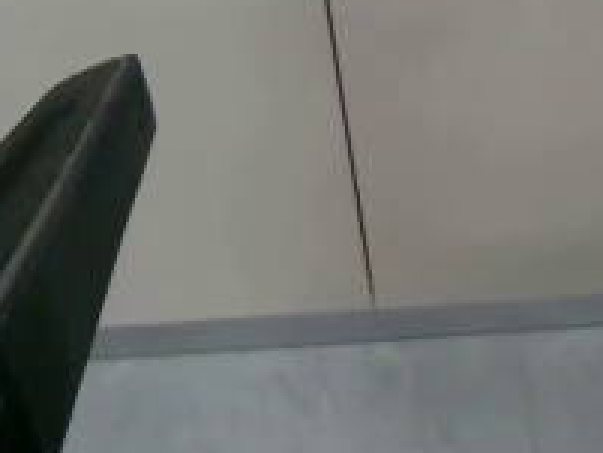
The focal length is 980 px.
| lens-to-point at column 7, row 67 distance | 61 centimeters |
| the point at column 496, row 109-to-point at column 214, row 412 depth gap | 23 centimeters |
| measured depth of the point at column 415, row 259 | 73 centimeters |
| the point at column 538, row 142 vs the point at column 178, row 427 nearer | the point at column 538, row 142 |
| the point at column 403, row 244 distance from viewpoint | 72 centimeters |
| the point at column 538, row 142–the point at column 214, row 412 distance | 37 centimeters |
